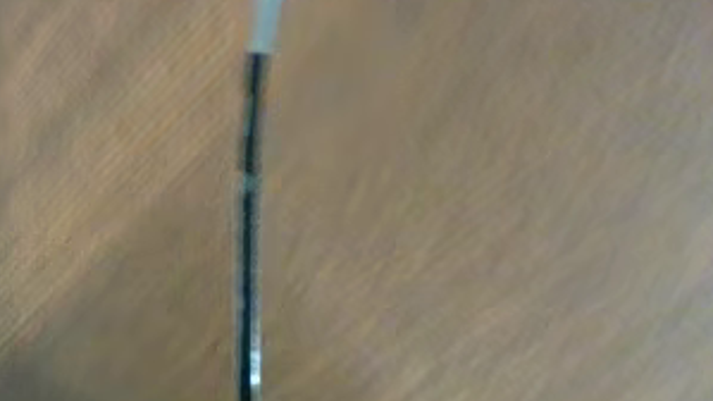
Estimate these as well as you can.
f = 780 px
camera depth of the spot at [349, 208] = 227 mm
spatial distance the spot at [621, 149] to the spot at [342, 316] = 88 mm
the spot at [580, 115] depth (from camera) = 214 mm
camera range to the spot at [621, 149] = 214 mm
the spot at [325, 342] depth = 234 mm
